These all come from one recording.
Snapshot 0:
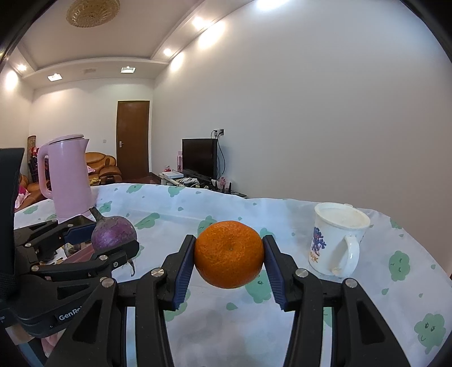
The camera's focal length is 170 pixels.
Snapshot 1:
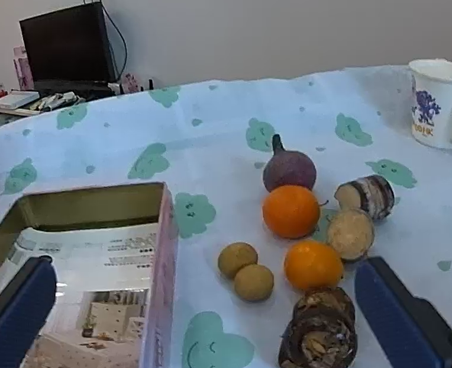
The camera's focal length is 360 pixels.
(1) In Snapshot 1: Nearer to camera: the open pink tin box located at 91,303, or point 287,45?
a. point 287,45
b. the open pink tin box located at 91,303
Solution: b. the open pink tin box located at 91,303
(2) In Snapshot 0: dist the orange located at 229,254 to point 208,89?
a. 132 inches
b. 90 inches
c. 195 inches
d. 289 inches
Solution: b. 90 inches
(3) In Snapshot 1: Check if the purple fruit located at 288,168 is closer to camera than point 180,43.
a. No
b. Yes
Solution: b. Yes
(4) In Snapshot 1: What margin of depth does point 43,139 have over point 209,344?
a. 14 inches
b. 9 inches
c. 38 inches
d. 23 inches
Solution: b. 9 inches
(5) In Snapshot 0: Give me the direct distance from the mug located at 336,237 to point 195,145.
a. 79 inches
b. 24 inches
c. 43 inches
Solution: a. 79 inches
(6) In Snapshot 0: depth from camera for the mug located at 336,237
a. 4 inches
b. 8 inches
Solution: b. 8 inches
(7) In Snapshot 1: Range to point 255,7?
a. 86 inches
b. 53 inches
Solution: b. 53 inches
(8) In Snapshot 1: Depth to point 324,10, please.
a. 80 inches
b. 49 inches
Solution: b. 49 inches
